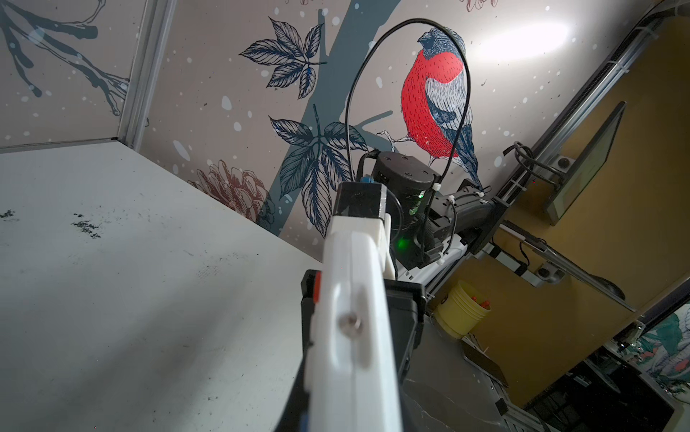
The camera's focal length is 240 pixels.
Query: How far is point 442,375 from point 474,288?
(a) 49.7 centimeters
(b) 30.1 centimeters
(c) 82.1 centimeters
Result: b
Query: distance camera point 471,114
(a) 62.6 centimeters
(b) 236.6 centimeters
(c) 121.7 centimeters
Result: a
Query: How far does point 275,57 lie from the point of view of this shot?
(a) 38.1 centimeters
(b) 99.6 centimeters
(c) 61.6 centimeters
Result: c
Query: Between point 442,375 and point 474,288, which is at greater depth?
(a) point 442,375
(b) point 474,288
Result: b
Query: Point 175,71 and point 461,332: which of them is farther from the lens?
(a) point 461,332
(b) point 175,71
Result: a
